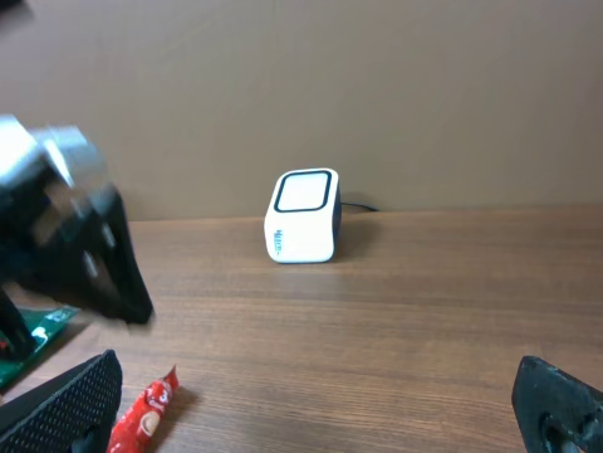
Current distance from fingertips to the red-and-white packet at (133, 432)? ~10.7 in
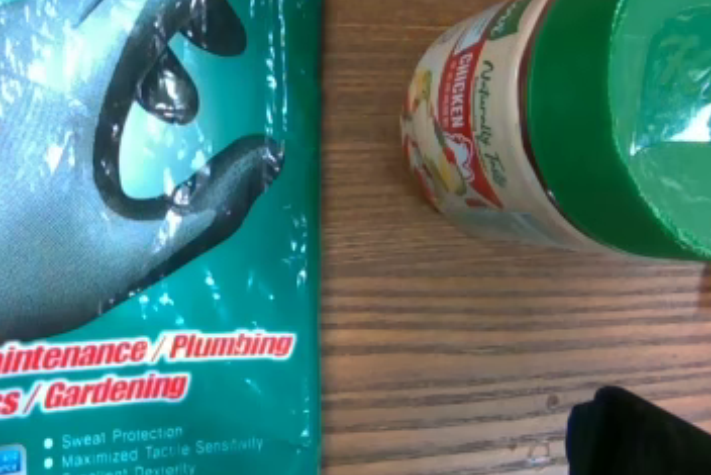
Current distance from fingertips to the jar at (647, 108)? ~3.4 in
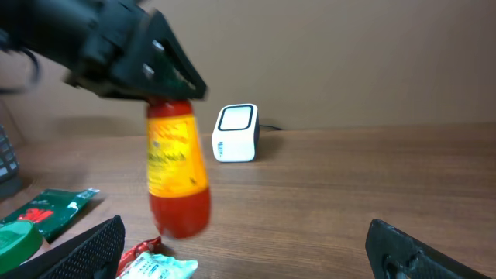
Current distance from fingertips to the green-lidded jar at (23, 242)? ~12.5 in
